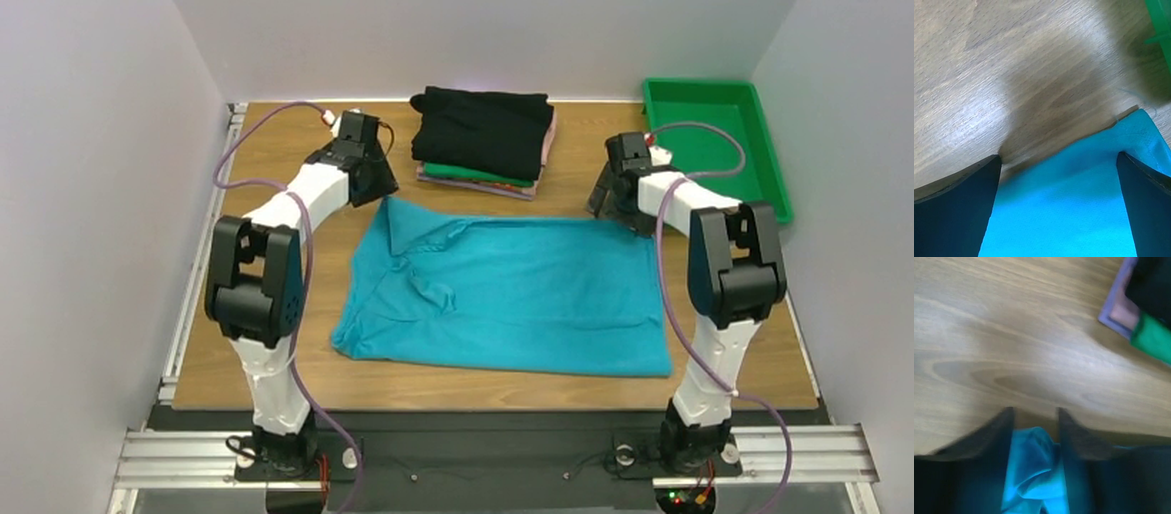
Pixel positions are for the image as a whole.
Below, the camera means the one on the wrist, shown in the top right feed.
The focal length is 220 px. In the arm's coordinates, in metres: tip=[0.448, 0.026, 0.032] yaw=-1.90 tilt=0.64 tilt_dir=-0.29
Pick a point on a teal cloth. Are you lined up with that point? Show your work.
Teal cloth: at (1065, 217)
Where the gripper would land if lowered vertically: (1058, 158)
Offset right in the image ~ 0.004 m
Offset up in the image ~ -0.048 m
Image right, in the arm's axes = (cos(yaw), sin(yaw)) = (cos(-1.90), sin(-1.90)) = (-0.323, -0.946)
Image up, in the arm's axes = (-sin(yaw), cos(yaw)) = (0.946, -0.323)
Move = offset right * image right + offset up * image up = 0.004 * (-0.323, -0.946) + (-0.048) * (0.946, -0.323) = (-0.047, 0.012) m
Target = tip + move = (0.448, 0.026) + (-0.047, 0.012) = (0.401, 0.038) m
Distance to move = sqrt((-0.047)**2 + 0.012**2) = 0.049 m
Lined up (within 0.02 m)? 0.049 >= 0.02, so no
